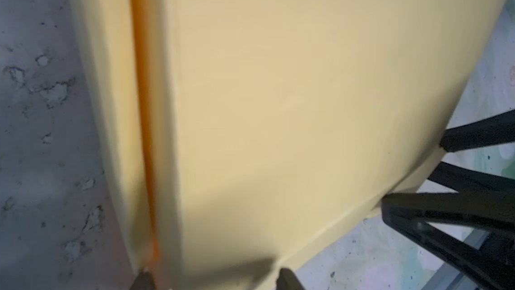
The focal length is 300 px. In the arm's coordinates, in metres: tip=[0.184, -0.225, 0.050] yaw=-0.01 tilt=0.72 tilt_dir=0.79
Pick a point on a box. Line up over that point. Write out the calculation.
Box: pixel (284, 48)
Spot straight below the gripper: (210, 285)
Offset right in the picture: about -0.008 m (as if seen from straight overhead; perspective puts the point's pixel right of the landing spot)
Offset up in the picture: about 0.060 m
Picture right, in the arm's axes = (cos(yaw), sin(yaw)) = (cos(-0.01), sin(-0.01)) = (1.000, -0.010)
Picture up, in the arm's axes = (-sin(yaw), cos(yaw)) = (0.010, 1.000)
Move = offset right * picture right + offset up * picture up = -0.008 * (1.000, -0.010) + 0.060 * (0.010, 1.000) = (-0.007, 0.060) m
New position = tip + move = (0.184, -0.225) + (-0.007, 0.060) = (0.177, -0.165) m
Distance to move = sqrt((-0.007)^2 + 0.060^2) = 0.060 m
Lined up to begin with (within 0.02 m)? 0.060 >= 0.02, so no
